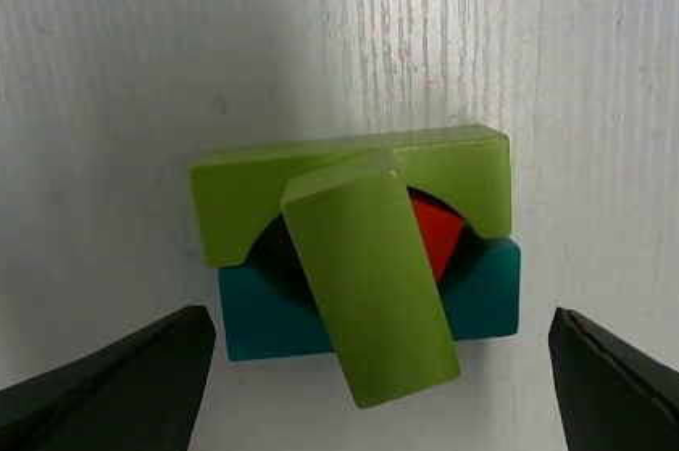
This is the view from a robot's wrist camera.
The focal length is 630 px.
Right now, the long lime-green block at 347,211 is 3.4 centimetres from the gripper tips.
